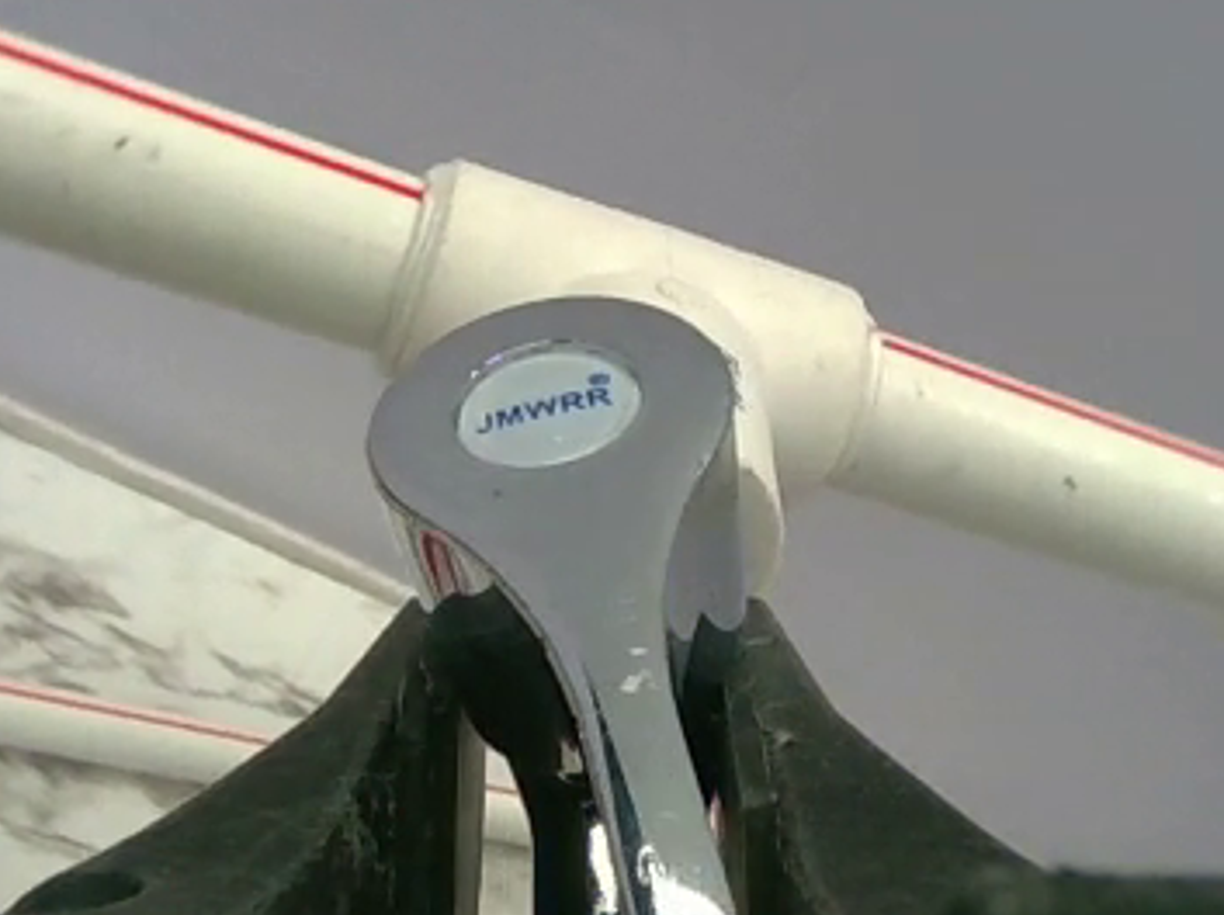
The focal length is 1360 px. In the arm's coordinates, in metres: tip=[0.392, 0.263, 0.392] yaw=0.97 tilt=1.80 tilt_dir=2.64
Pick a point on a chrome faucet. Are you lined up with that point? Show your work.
Chrome faucet: at (553, 448)
Spot straight below the gripper: (599, 635)
Offset right in the picture ~ -0.012 m
Offset up in the picture ~ 0.005 m
Picture right, in the arm's axes = (cos(yaw), sin(yaw)) = (cos(0.97), sin(0.97)) = (0.565, 0.825)
Picture up, in the arm's axes = (-sin(yaw), cos(yaw)) = (-0.825, 0.565)
Move = offset right * picture right + offset up * picture up = -0.012 * (0.565, 0.825) + 0.005 * (-0.825, 0.565) = (-0.011, -0.007) m
New position = tip + move = (0.392, 0.263) + (-0.011, -0.007) = (0.381, 0.256) m
Length of the move = sqrt((-0.011)**2 + (-0.007)**2) = 0.013 m
Lined up (within 0.02 m)? 0.013 < 0.02, so yes
